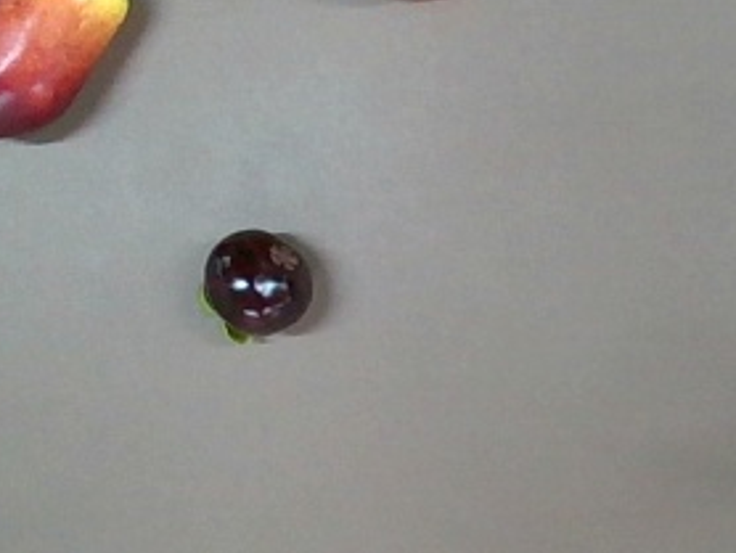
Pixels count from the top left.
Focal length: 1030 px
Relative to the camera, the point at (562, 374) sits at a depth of 605 millimeters.
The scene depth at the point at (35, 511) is 668 millimeters.
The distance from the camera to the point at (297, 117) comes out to 624 millimeters.
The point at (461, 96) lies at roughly 606 millimeters from the camera.
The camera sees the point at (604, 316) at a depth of 599 millimeters.
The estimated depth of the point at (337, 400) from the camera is 630 millimeters.
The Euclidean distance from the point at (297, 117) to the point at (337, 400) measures 171 millimeters.
